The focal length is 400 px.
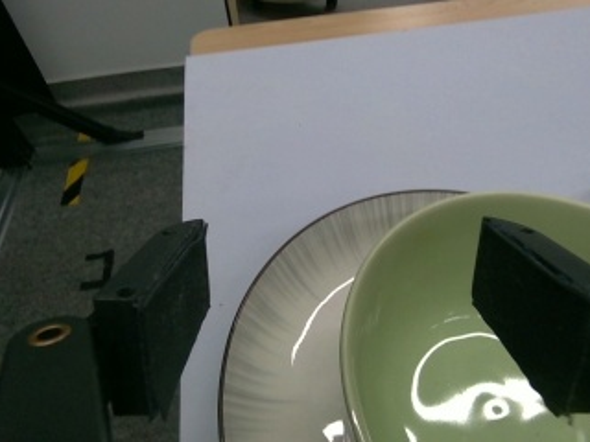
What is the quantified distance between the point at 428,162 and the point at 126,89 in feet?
4.090

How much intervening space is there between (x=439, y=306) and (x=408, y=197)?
0.180 ft

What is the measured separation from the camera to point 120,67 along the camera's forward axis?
1217mm

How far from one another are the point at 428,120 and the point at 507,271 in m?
0.219

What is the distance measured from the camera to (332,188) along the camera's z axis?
24.5 centimetres

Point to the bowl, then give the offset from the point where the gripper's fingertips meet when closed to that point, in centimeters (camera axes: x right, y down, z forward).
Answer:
(463, 367), offset (6.1, 5.5, 5.5)

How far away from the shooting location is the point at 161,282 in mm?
73

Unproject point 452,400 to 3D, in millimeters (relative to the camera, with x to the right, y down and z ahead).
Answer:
(64, 73, 161)

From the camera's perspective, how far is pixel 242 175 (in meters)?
0.256

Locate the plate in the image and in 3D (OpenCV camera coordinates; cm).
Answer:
[279,350], at (-0.7, 5.6, 17.1)

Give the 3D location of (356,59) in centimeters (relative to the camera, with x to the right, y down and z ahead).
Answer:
(5.3, -13.8, 34.0)

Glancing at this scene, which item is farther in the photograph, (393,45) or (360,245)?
(393,45)

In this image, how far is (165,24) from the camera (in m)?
1.161

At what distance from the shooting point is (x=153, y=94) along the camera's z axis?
129.8cm

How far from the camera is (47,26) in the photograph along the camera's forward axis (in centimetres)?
107.8

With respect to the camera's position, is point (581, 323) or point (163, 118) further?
point (163, 118)

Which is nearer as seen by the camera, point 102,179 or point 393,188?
point 393,188

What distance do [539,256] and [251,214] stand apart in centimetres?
17.3

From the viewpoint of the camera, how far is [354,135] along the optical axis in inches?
10.89
